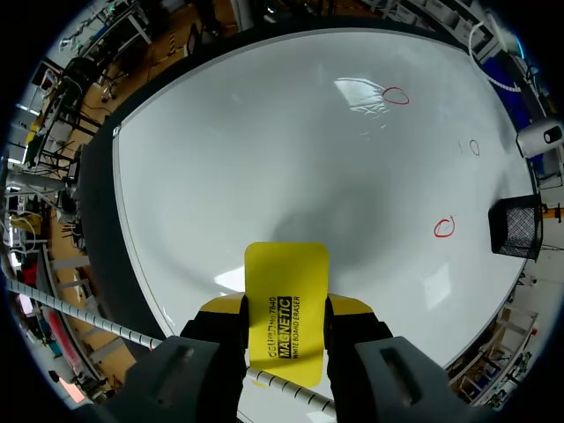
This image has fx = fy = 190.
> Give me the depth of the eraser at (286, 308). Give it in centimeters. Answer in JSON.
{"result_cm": 8.9}
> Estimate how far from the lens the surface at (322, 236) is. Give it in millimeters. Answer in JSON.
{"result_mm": 159}
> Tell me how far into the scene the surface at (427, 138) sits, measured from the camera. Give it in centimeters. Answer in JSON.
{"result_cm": 15.7}
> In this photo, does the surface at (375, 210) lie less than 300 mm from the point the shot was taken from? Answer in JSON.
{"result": true}
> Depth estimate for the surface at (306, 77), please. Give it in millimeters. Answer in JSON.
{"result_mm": 166}
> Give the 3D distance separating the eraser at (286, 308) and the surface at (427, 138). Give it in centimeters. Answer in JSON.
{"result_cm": 22.7}
